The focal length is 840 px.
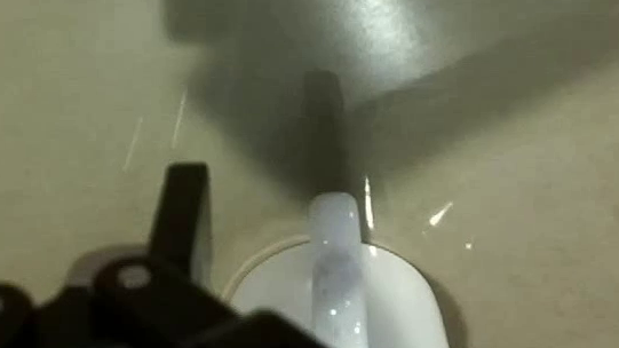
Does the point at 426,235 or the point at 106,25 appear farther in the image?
the point at 426,235

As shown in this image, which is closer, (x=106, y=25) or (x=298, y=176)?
(x=106, y=25)

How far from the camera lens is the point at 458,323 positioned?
12.62 inches

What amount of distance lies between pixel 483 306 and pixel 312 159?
0.291 feet

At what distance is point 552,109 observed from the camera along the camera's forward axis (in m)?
0.28

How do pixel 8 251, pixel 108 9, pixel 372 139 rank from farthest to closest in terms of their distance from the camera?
pixel 8 251
pixel 372 139
pixel 108 9

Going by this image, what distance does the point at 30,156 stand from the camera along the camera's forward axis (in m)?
0.28

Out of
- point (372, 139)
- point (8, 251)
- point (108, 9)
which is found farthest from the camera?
point (8, 251)

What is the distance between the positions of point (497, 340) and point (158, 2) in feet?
0.59

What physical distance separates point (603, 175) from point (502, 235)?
4.0cm

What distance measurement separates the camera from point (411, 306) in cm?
29.4

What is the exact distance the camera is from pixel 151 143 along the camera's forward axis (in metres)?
0.28

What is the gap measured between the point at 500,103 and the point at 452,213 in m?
0.04

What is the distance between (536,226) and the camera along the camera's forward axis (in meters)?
0.30

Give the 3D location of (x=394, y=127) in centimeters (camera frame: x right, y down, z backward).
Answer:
(2.8, -1.6, -27.8)

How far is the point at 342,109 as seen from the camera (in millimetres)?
275

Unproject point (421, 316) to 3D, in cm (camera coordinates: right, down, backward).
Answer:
(3.8, 4.9, -29.5)

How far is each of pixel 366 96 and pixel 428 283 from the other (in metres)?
0.08

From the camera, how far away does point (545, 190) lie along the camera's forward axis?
0.29m

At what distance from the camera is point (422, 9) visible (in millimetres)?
257

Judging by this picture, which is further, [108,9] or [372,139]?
[372,139]

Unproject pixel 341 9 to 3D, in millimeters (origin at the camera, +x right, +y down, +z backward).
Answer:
(10, -51, -257)

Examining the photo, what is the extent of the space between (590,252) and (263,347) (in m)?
0.24
